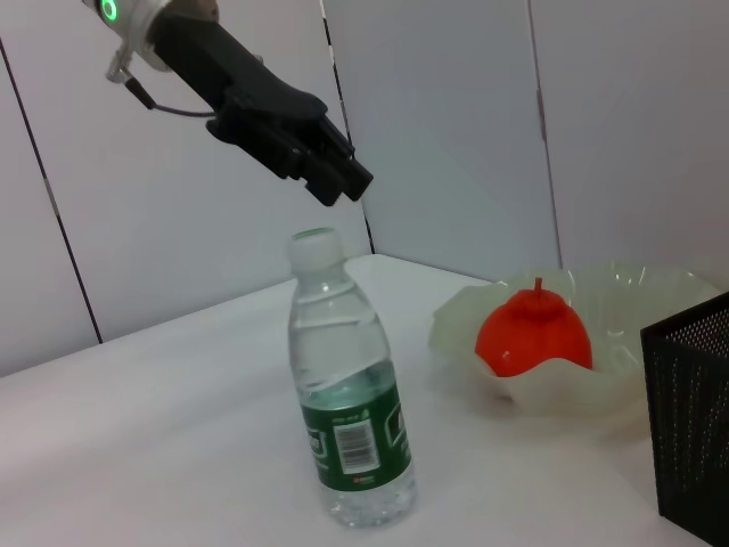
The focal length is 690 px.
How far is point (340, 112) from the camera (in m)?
0.99
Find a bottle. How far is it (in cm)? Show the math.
Pixel: (349, 400)
Edge pixels: (296, 388), (393, 367)
Apparent size = sqrt((393 - 296)^2 + (388 - 367)^2) = 99 px
True size ≈ 5.7 cm
Depth = focal length * true size / apparent size = 690 * 5.7 / 99 = 39.7 cm
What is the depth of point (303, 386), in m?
0.39
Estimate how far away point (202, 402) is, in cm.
64.9
